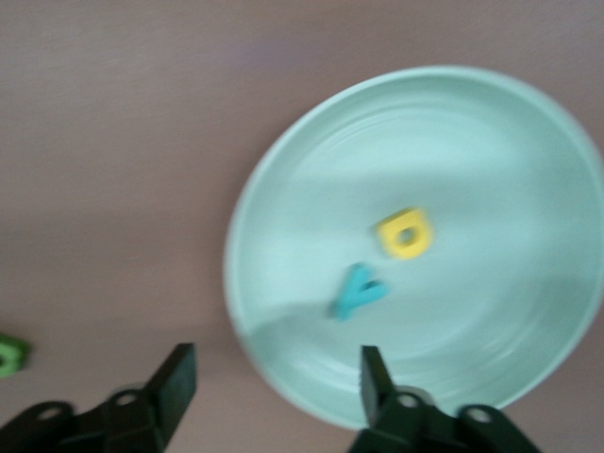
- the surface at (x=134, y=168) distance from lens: 7.7 inches.
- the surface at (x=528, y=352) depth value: 8.4 inches.
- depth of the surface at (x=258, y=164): 7.8 inches.
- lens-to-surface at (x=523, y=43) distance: 7.3 inches.
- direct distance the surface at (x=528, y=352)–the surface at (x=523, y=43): 6.8 inches.
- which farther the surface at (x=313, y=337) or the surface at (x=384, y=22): The surface at (x=313, y=337).
